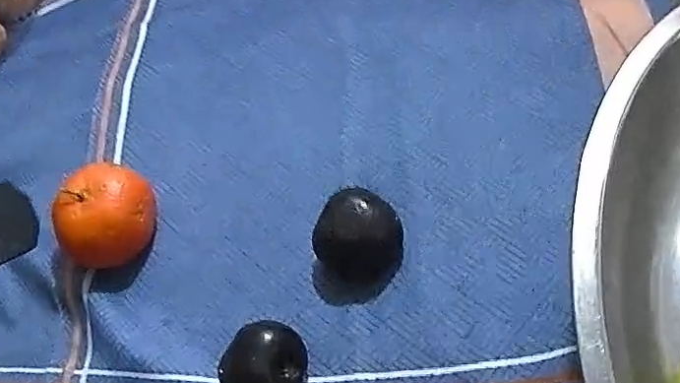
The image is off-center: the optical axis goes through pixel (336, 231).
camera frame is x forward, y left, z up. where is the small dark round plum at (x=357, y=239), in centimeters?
(17.9, -0.6, 0.2)
